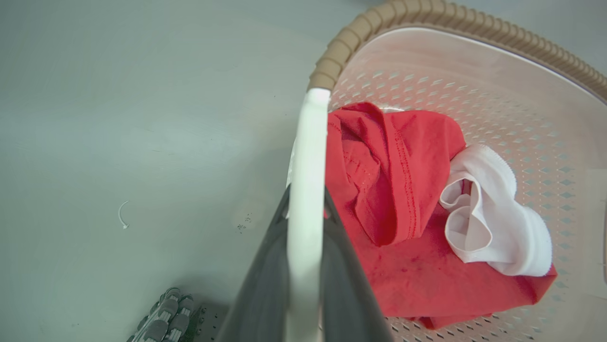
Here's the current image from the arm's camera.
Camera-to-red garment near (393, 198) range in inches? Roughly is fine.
About 7 inches
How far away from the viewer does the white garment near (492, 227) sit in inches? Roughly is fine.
About 7 inches
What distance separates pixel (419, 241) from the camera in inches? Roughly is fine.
About 8 inches
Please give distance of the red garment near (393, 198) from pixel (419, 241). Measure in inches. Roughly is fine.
About 2 inches
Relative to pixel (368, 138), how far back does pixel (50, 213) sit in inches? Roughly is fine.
About 5 inches
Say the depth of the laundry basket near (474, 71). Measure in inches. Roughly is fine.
About 6 inches
